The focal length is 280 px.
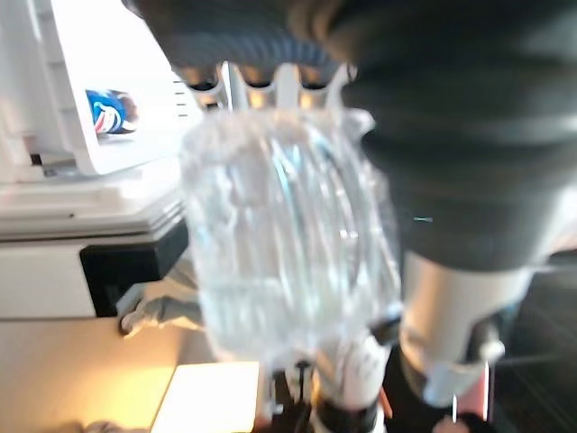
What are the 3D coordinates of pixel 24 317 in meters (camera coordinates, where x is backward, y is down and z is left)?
(-0.168, 0.051, 0.160)

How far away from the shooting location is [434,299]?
0.079 metres

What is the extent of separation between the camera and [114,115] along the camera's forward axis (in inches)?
15.51

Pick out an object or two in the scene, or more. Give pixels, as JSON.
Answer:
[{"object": "bottle", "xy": [279, 235]}]

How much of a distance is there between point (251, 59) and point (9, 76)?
0.774 ft

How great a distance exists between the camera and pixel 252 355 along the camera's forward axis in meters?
0.101

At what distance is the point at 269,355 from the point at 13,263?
16.1cm

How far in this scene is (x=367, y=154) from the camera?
0.232 ft

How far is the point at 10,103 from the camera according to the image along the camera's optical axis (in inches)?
8.20

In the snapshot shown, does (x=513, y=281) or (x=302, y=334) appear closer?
(x=513, y=281)

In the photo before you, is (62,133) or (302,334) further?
(62,133)

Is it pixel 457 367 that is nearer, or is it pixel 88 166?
pixel 457 367

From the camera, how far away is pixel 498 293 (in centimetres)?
7.2

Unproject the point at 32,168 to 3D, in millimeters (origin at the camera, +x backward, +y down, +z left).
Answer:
(-229, -52, 212)

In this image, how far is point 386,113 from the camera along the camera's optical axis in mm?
60

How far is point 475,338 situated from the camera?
0.081 metres

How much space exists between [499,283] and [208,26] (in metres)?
0.095

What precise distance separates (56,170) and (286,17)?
0.863ft
